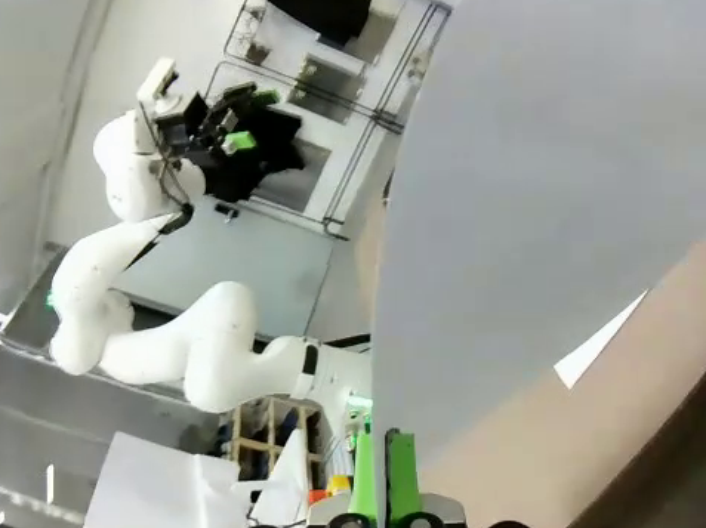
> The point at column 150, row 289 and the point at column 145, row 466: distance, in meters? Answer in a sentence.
The distance from the point at column 150, row 289 to the point at column 145, row 466 is 4.08m.
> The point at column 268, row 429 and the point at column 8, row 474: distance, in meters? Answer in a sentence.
The distance from the point at column 268, row 429 to the point at column 8, row 474 is 1.96m.
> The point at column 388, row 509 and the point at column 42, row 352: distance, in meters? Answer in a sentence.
The distance from the point at column 388, row 509 to the point at column 42, row 352 is 4.71m.
